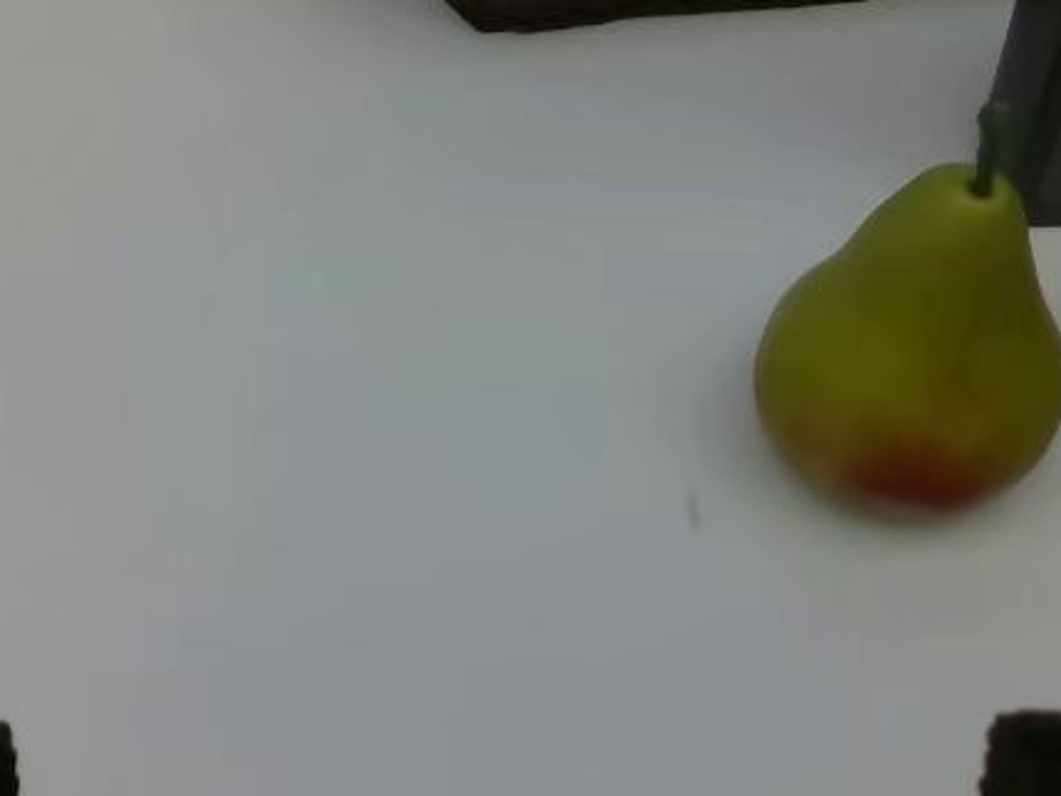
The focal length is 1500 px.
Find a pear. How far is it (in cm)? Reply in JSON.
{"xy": [908, 372], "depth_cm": 33.0}
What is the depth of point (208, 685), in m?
0.346
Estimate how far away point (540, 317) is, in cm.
41.0
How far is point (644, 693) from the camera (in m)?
0.342
